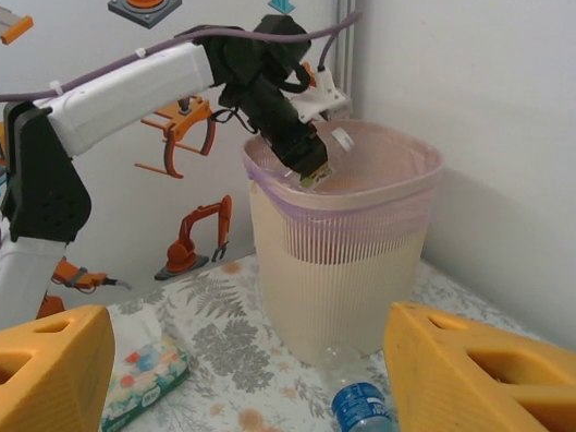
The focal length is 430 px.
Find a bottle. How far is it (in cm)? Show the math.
Location: (359, 409)
Edges: (331, 398), (372, 384)
Size in pixels = √((372 − 331)² + (398 − 384)²) = 43 px
True size ≈ 5.4 cm
Distance from the camera = focal length × true size / size in pixels = 430 × 5.4 / 43 = 54.0 cm
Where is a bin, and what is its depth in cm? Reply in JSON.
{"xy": [338, 246], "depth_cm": 52.6}
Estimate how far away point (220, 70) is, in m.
0.486
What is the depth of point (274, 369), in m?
0.635
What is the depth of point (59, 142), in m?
0.401
